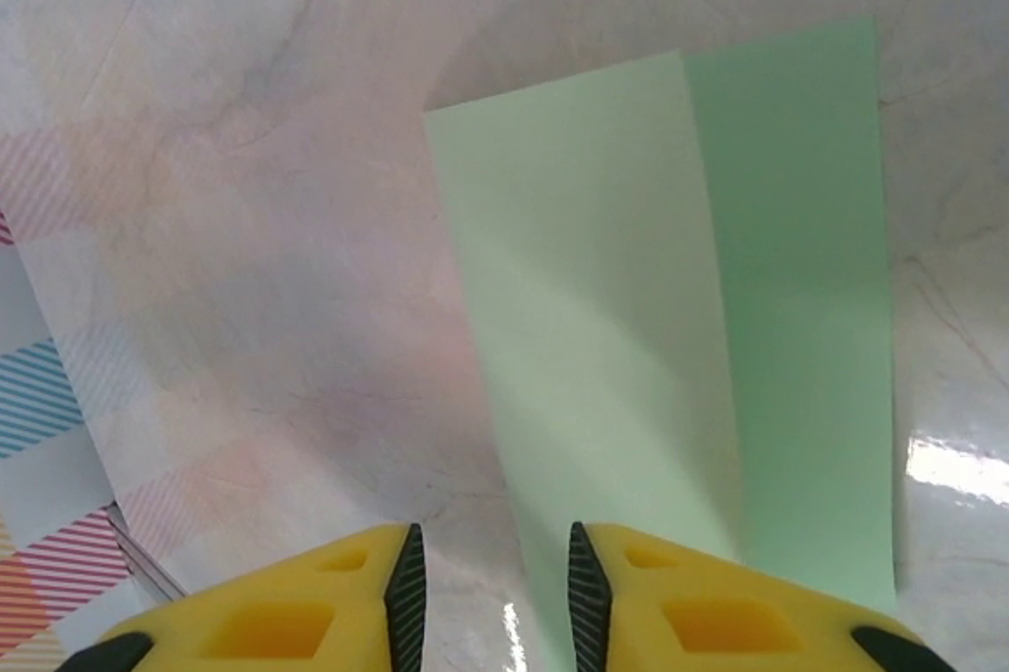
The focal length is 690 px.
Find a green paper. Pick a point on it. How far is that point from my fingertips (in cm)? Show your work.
Where the fingertips would meet: pixel (495, 557), depth: about 9.3 cm
Green paper: pixel (784, 105), depth: about 10.8 cm
Ahead = object depth - fingertip depth = 10.8 - 9.3 = 1.5 cm
Right of the fingertips: about 4.6 cm
Down from the fingertips: about -6.6 cm
Total distance = sqrt(ahead^2 + right^2 + down^2) = sqrt(1.5^2 + 4.6^2 + (-6.6)^2) = 8.2 cm
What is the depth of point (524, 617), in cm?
21.4
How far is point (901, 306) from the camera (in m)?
0.107
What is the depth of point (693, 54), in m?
0.115
